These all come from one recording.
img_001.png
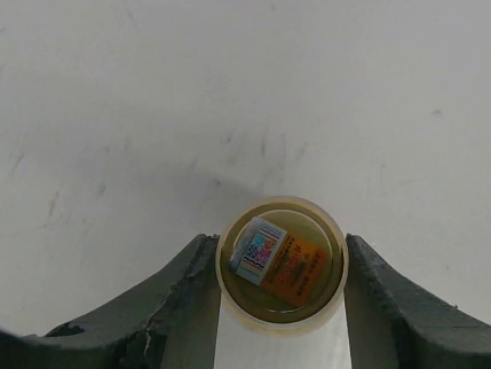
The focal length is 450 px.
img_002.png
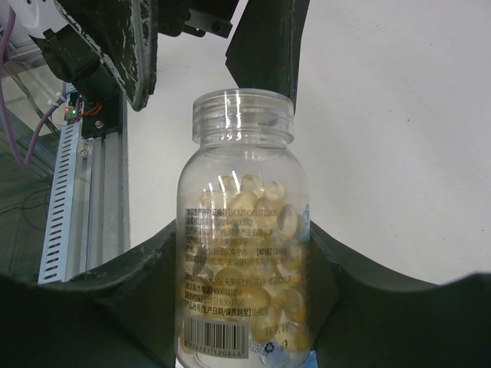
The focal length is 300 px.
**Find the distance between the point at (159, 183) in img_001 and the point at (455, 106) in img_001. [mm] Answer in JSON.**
{"answer_mm": 170}

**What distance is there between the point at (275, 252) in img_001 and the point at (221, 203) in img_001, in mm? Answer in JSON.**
{"answer_mm": 106}

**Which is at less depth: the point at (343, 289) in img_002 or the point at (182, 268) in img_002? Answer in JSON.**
{"answer": "point at (343, 289) in img_002"}

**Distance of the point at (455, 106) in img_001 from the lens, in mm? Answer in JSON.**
{"answer_mm": 247}

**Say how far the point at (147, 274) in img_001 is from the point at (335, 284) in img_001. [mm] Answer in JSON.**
{"answer_mm": 125}

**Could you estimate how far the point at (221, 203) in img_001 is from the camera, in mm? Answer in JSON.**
{"answer_mm": 237}

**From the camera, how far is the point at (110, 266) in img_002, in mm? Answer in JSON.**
{"answer_mm": 84}

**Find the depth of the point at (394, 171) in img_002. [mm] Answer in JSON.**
{"answer_mm": 378}

